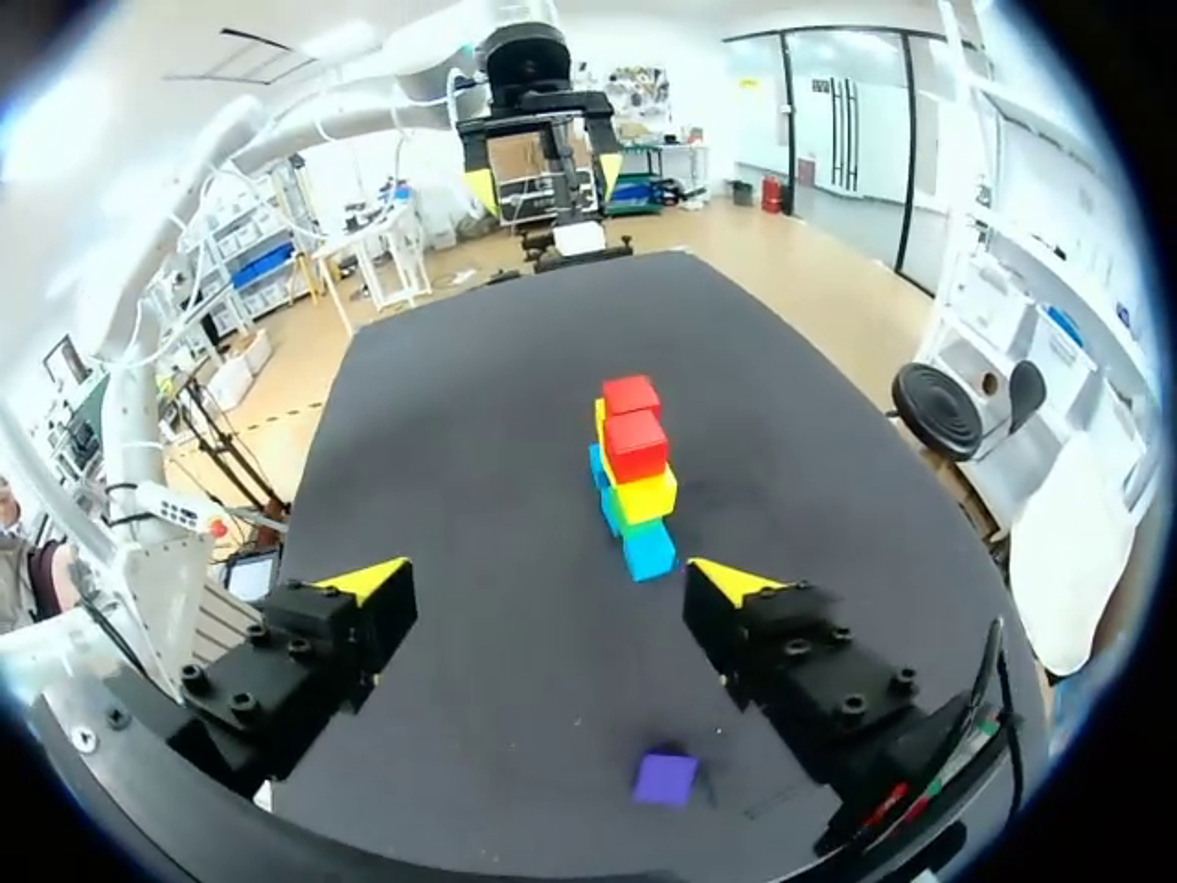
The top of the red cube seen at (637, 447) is 117 millimeters above the table.
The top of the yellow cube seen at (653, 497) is 88 millimeters above the table.
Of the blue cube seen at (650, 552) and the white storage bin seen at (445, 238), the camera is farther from the white storage bin.
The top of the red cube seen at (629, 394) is 118 millimeters above the table.
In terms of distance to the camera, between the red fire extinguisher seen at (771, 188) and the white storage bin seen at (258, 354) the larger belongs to the red fire extinguisher.
